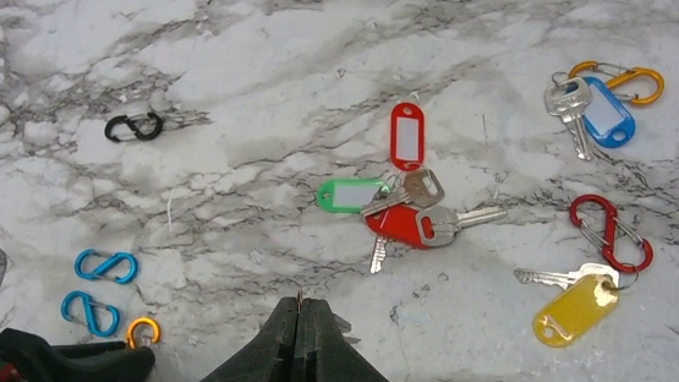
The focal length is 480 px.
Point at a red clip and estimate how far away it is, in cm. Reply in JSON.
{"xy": [606, 243], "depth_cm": 25.8}
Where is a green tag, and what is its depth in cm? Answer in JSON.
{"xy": [339, 196], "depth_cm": 31.5}
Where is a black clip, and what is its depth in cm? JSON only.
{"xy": [116, 120], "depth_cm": 38.4}
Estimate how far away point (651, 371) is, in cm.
24.2
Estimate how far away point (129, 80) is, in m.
0.40
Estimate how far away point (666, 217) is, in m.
0.26
